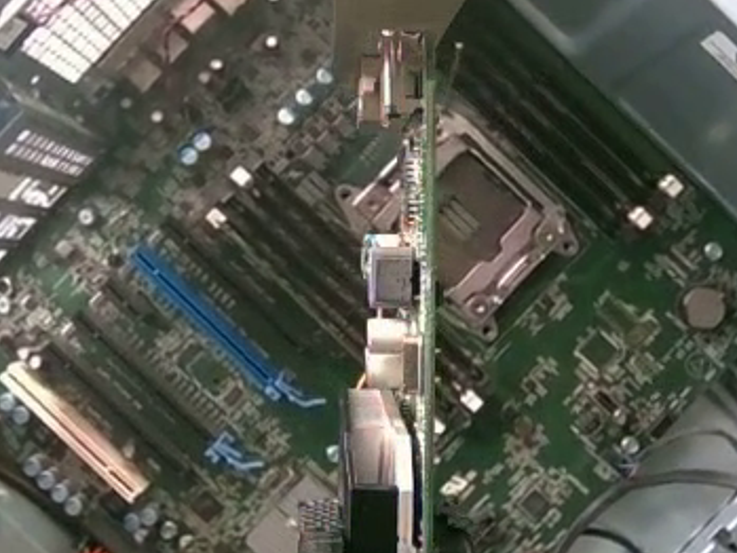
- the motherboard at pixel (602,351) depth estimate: 0.401 m
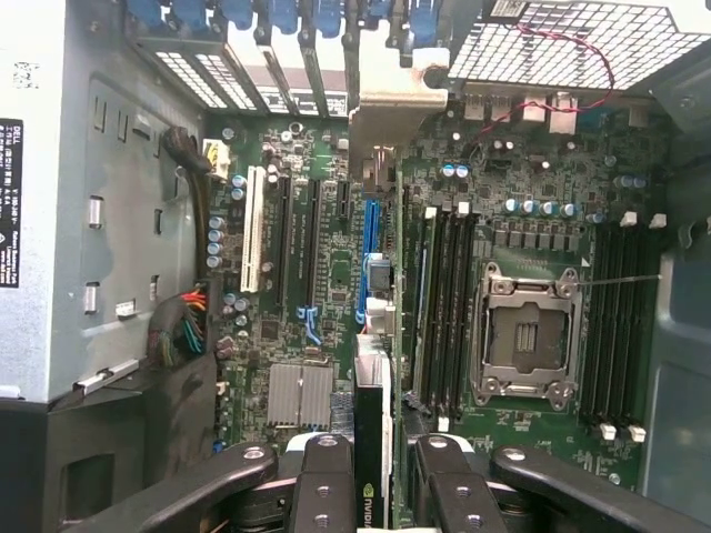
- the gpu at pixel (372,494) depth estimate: 0.119 m
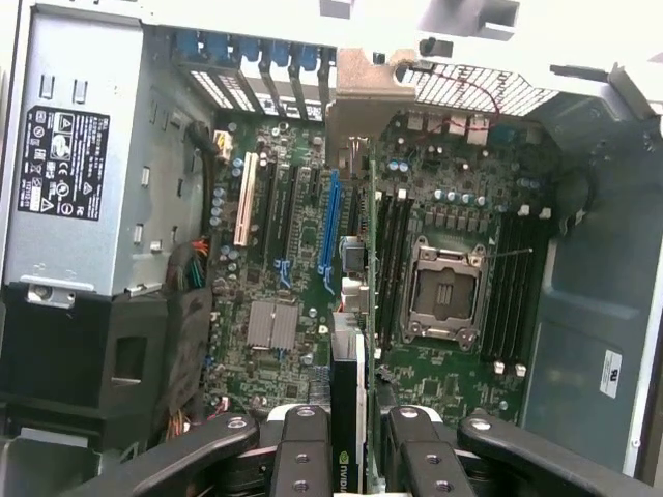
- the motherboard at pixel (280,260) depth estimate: 0.380 m
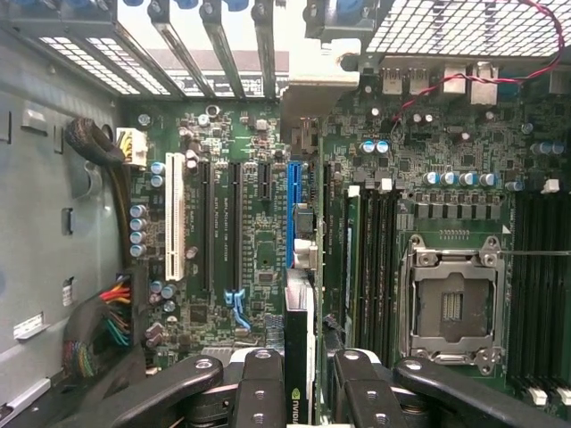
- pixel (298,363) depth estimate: 0.117 m
